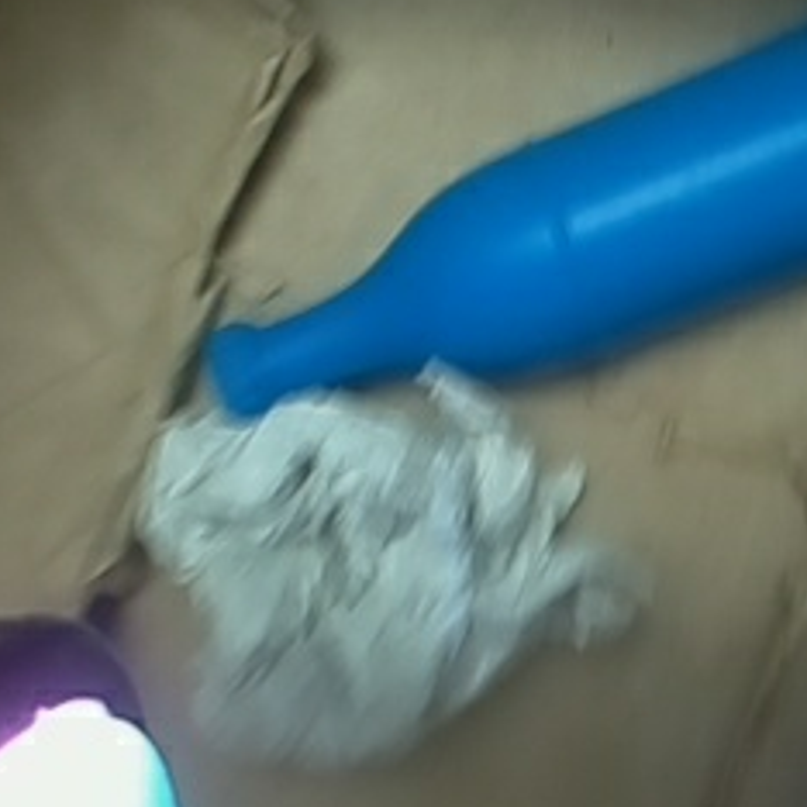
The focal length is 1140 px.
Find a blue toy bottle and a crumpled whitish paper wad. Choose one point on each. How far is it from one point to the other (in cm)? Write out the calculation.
Blue toy bottle: pixel (605, 229), depth ≈ 15.8 cm
Crumpled whitish paper wad: pixel (374, 560), depth ≈ 15.3 cm
Difference across the image ≈ 5.5 cm
Depth difference = 15.8 − 15.3 = 0.5 cm
Distance = √(difference across the image² + depth difference²) = √(5.5² + 0.5²) = 5.5 cm
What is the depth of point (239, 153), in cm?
18.2
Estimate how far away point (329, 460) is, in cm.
14.9
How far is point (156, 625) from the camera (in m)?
0.182
